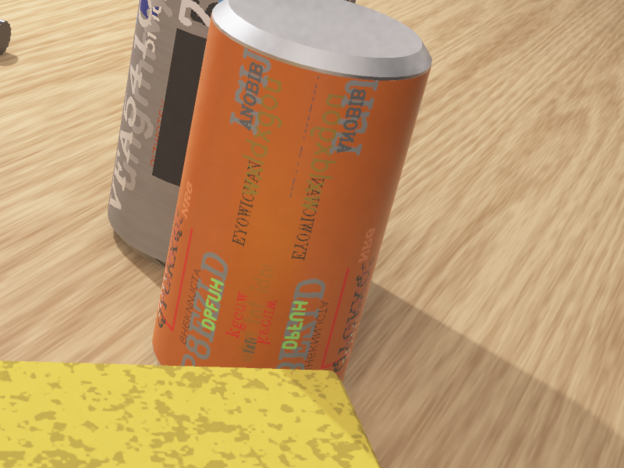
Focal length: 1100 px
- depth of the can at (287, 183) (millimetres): 309
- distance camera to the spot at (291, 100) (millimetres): 298
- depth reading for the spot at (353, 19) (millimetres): 330
